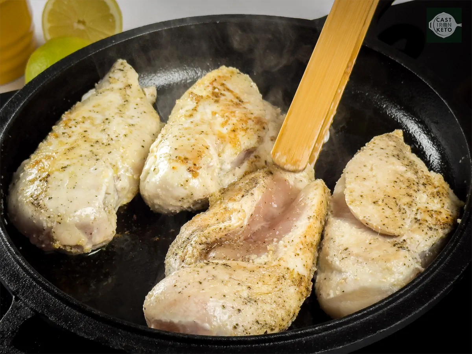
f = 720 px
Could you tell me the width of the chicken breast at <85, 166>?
roughly 0.074 m

